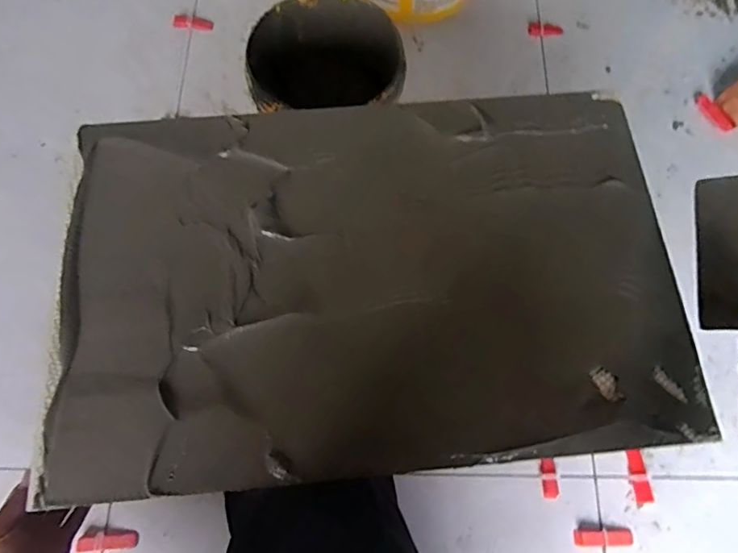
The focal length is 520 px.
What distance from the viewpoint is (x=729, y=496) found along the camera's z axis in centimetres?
79.5

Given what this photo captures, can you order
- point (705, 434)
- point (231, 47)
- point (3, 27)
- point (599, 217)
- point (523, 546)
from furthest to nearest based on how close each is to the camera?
1. point (3, 27)
2. point (231, 47)
3. point (523, 546)
4. point (599, 217)
5. point (705, 434)

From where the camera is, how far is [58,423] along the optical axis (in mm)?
484

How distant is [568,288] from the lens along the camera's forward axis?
1.782 feet

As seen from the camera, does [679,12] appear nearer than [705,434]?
No

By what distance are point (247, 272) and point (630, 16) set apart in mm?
1081

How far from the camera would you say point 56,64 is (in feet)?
4.306

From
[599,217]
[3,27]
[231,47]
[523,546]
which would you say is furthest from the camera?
[3,27]

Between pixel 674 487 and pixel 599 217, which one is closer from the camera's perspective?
pixel 599 217

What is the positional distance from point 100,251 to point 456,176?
0.394 meters

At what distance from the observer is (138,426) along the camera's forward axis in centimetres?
48.7

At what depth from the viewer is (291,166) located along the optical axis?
59.2cm

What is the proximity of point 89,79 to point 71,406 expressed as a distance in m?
1.169

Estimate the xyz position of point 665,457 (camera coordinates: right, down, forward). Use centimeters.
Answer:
(47.6, 29.0, 82.7)

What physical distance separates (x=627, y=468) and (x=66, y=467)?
776mm

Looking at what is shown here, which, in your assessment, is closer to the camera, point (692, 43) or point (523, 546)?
point (523, 546)

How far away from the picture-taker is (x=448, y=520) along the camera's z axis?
2.600 ft

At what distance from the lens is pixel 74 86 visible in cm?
135.5

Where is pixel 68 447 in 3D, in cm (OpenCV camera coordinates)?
(-27.6, 15.7, 48.2)

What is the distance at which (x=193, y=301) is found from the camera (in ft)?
1.729

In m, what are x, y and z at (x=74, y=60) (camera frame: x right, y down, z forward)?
(-0.742, -0.544, 1.324)

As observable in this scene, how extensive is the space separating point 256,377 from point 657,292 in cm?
42.5

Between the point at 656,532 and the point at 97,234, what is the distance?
888 mm
